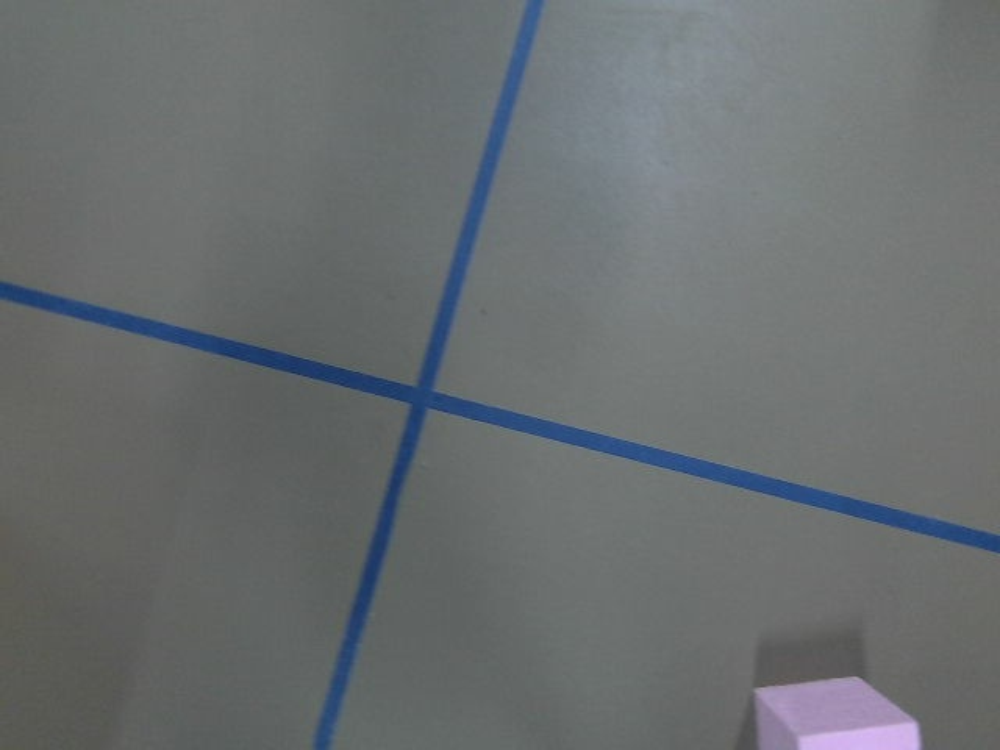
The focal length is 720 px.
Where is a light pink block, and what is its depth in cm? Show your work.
Position in the image: (828, 714)
Edge pixels: (757, 713), (905, 713)
Size in the image = 905 − 757 = 148 px
Real size ≈ 7.3 cm
Depth = focal length × real size / size in the image = 720 × 7.3 / 148 = 35.5 cm
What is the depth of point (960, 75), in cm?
42.9
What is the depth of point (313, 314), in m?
0.416
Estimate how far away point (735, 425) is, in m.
0.416
